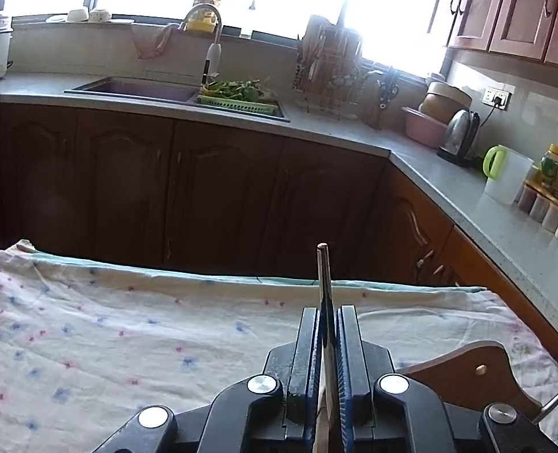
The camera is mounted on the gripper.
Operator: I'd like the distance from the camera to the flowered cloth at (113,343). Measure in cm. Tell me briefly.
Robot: Around 31.1 cm.
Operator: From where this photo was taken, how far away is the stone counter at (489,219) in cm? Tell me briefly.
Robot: Somewhere near 73.4 cm.
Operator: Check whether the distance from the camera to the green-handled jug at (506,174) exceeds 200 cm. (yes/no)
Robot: no
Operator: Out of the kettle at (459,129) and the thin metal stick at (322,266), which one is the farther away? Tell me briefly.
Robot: The kettle is deeper.
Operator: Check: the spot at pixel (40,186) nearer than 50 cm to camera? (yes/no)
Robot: no
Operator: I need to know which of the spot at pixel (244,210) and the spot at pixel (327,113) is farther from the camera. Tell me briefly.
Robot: The more distant is the spot at pixel (327,113).
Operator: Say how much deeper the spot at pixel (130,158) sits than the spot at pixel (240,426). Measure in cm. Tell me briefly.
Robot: Around 100.9 cm deeper.
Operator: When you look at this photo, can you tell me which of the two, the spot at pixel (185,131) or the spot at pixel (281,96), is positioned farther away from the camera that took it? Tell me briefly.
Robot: Looks like the spot at pixel (281,96).
